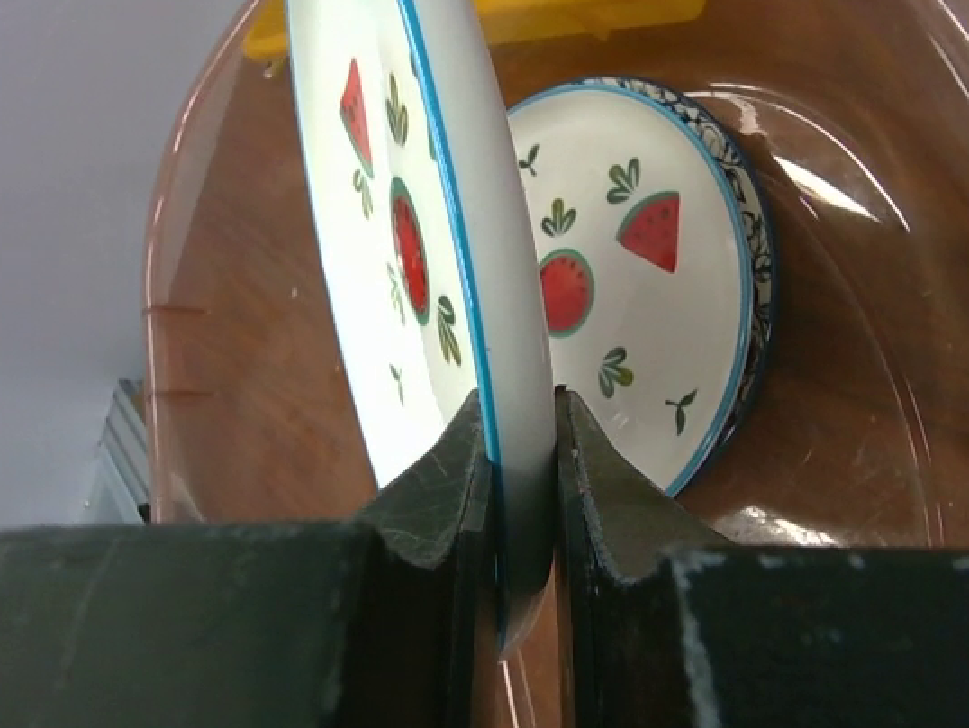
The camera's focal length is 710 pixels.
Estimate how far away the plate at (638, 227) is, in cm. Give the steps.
Physical size ≈ 17.2 cm
Edge pixels: (611, 80), (682, 487)
Apparent size = √((682 − 611)² + (487 − 80)²) = 413 px
Depth = focal length × physical size ÷ apparent size = 710 × 17.2 ÷ 413 = 29.6 cm
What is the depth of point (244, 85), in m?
0.32
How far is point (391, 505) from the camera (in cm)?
8.5
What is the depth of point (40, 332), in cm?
67.8
